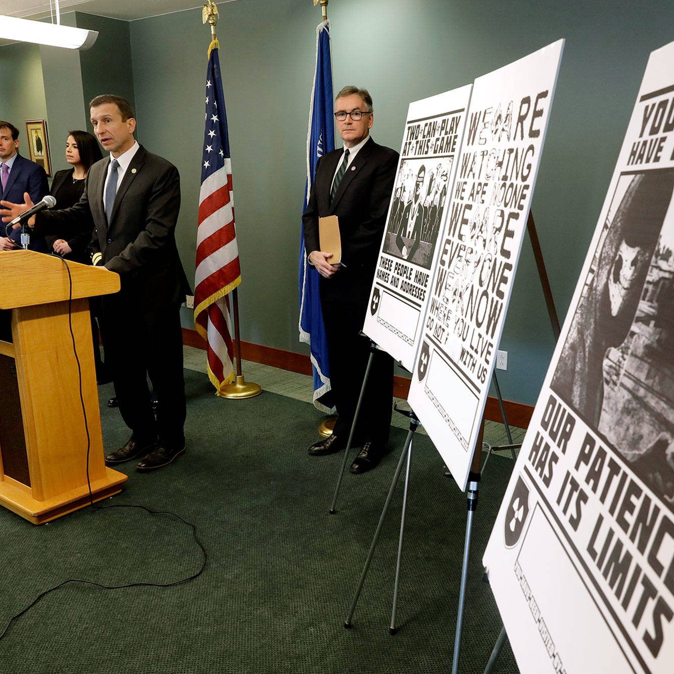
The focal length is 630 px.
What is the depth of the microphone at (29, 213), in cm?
217.6
